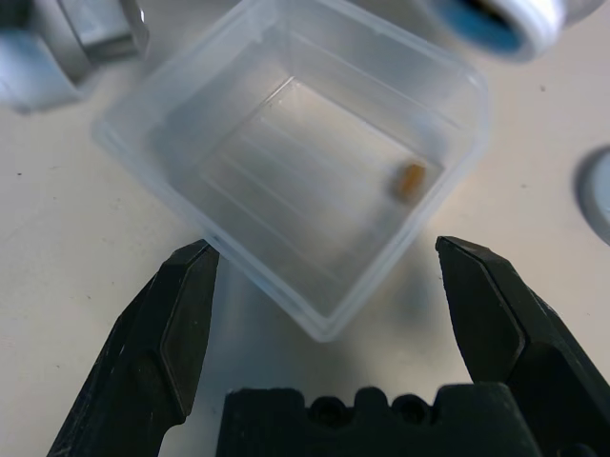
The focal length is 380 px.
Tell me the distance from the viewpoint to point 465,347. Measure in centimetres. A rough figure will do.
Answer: 10 cm
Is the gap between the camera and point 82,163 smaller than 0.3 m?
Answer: Yes
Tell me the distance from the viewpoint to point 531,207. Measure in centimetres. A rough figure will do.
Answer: 16 cm
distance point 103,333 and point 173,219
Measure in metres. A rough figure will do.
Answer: 0.06 m
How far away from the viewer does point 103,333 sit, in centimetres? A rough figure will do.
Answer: 16 cm
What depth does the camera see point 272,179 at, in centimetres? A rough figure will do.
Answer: 18 cm
